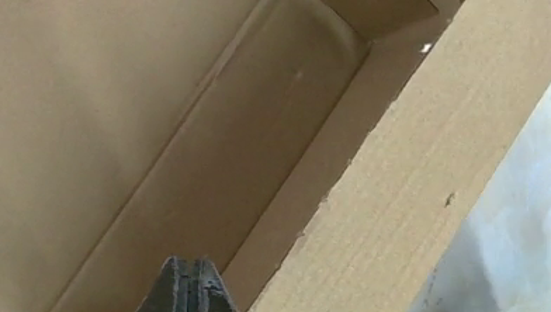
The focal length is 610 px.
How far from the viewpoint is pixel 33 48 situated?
0.206 meters

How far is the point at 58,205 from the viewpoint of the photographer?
212 mm

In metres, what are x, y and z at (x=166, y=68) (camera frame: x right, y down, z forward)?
(-0.041, -0.033, 0.227)

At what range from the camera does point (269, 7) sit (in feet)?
0.802

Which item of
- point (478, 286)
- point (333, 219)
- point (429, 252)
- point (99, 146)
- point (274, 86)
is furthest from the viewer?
point (478, 286)

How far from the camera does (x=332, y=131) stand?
0.252 metres

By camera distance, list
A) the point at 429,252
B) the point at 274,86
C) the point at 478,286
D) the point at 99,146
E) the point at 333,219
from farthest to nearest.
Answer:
the point at 478,286
the point at 274,86
the point at 99,146
the point at 429,252
the point at 333,219

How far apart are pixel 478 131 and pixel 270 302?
87mm

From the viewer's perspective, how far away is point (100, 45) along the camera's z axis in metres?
0.216

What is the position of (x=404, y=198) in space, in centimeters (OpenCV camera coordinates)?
(3.7, 1.3, 18.6)

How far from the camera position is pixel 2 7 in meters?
0.201

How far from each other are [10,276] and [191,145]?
83 millimetres

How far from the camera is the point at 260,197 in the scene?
0.811 feet

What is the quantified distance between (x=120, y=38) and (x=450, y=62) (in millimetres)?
113

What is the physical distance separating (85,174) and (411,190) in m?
0.113

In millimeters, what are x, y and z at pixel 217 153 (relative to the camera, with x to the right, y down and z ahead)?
(-24, -1, 238)

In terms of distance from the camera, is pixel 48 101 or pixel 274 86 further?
pixel 274 86

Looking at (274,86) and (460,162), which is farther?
(274,86)

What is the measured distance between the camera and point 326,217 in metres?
0.171

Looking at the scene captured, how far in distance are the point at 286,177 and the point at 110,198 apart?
0.073 metres

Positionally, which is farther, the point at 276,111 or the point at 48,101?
the point at 276,111

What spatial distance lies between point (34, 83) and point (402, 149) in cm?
12.6

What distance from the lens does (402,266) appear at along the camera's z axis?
0.189 m
